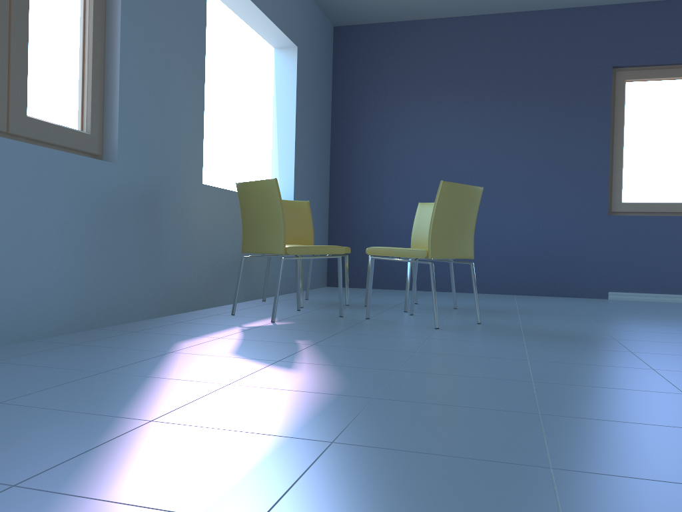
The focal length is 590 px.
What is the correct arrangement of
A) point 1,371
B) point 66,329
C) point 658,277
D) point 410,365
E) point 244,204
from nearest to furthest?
point 1,371
point 410,365
point 66,329
point 244,204
point 658,277

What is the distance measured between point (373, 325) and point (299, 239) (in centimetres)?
136

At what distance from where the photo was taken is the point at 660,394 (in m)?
1.57

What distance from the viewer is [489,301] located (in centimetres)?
452

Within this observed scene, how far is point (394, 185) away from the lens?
5.52 metres

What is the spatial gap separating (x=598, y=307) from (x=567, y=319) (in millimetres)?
995

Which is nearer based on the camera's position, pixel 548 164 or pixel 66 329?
pixel 66 329

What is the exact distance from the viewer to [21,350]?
77.4 inches

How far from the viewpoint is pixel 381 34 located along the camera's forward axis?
5545mm

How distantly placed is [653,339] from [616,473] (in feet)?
6.22

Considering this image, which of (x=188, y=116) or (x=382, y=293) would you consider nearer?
(x=188, y=116)

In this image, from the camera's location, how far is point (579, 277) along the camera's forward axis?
5085 mm

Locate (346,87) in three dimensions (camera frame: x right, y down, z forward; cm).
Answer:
(5, -161, 564)

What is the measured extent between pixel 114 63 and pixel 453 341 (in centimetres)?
189

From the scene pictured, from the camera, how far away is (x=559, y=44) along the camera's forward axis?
5.12m

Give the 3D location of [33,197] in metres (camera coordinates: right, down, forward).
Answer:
(-1.12, -0.21, 2.15)

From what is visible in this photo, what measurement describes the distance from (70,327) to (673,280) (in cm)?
459

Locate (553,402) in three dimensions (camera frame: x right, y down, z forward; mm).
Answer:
(523, 361, 1456)

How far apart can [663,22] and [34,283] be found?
5.11 metres

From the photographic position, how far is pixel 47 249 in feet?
7.28

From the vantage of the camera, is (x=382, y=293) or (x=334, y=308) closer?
(x=334, y=308)

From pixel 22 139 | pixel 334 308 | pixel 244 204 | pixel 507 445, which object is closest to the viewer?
pixel 507 445

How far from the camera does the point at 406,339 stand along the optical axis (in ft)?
7.97
